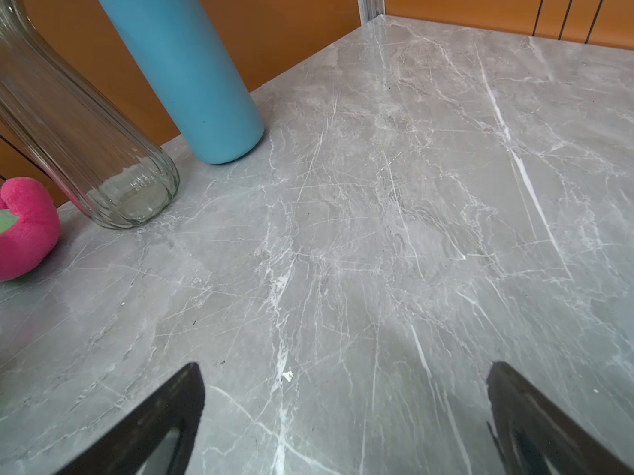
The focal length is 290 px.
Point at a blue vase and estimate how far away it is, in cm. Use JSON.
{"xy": [150, 2], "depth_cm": 26.5}
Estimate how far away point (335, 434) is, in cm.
17.3
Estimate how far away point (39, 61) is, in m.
0.24
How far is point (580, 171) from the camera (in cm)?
25.4
